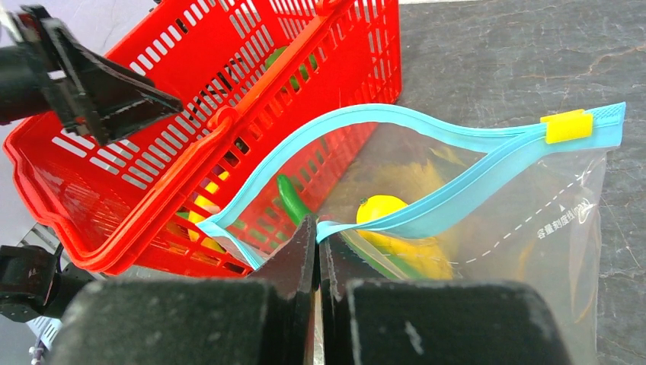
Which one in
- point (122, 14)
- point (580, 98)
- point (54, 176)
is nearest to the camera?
point (54, 176)

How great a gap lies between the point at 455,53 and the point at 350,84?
0.246 metres

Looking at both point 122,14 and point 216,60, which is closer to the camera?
point 216,60

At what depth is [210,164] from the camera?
0.267 m

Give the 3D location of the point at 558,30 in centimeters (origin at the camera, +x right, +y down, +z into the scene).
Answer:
(35.2, -22.7, 48.3)

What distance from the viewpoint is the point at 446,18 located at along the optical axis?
23.05 inches

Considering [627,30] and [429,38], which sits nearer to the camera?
[627,30]

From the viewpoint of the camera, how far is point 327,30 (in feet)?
1.011

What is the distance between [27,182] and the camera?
323 mm

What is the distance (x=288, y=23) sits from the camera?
1.882ft

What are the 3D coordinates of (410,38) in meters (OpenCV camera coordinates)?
(0.162, -0.262, 0.590)

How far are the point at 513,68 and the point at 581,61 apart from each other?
0.266 ft

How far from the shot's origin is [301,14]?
0.543m

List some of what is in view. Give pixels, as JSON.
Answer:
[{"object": "green pepper", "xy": [289, 196]}, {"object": "zipper", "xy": [426, 133]}, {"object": "small yellow slider", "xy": [567, 125]}]

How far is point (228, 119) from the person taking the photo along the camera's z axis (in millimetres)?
262

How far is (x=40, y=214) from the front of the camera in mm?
287

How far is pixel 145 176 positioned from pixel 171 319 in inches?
23.21

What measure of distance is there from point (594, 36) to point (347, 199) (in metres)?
0.413
